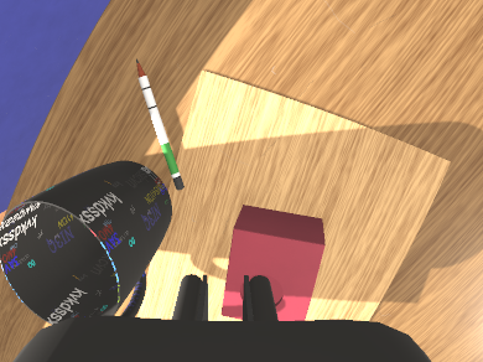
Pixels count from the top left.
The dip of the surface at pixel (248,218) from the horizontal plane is 90 degrees.
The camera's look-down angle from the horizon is 71 degrees.
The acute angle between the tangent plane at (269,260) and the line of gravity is 90 degrees.
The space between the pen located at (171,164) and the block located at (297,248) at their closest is 0.050 m.
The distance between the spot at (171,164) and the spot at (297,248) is 0.120 m.
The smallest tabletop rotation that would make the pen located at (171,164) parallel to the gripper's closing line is 71 degrees.
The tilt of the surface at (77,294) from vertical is 1 degree.
